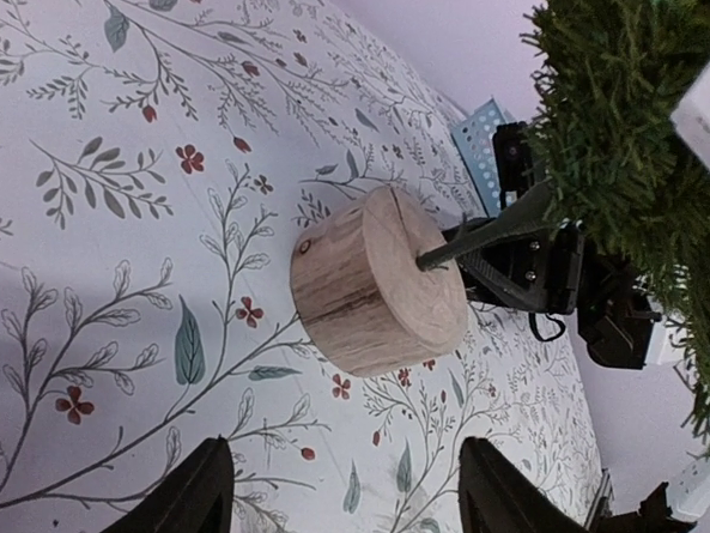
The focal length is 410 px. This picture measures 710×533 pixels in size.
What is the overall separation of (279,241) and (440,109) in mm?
461

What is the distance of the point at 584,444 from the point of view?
54.4cm

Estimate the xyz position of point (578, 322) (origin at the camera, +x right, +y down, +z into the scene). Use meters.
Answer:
(0.209, 0.054, 0.341)

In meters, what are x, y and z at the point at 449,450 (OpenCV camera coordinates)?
(0.064, 0.125, 0.253)

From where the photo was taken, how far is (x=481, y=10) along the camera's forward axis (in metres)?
0.513

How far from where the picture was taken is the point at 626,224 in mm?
130

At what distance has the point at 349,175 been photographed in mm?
289

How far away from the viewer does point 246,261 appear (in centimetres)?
18.7

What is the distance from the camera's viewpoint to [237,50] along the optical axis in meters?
0.245

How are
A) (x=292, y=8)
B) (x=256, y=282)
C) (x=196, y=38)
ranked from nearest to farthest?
1. (x=256, y=282)
2. (x=196, y=38)
3. (x=292, y=8)

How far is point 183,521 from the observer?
63 mm

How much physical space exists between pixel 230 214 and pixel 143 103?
72 millimetres

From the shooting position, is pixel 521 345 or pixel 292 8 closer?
pixel 292 8

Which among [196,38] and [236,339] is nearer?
[236,339]

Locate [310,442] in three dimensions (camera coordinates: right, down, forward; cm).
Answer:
(-2.0, 8.0, 17.3)

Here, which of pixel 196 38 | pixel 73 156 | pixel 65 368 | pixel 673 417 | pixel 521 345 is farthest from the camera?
pixel 673 417

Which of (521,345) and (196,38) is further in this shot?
(521,345)

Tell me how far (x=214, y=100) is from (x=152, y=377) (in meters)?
0.156

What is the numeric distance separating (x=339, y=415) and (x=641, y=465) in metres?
0.776

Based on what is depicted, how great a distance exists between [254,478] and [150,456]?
0.146ft

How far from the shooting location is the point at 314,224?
0.236 m

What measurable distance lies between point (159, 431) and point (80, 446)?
3.0 centimetres

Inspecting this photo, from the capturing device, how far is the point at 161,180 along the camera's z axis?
0.539ft
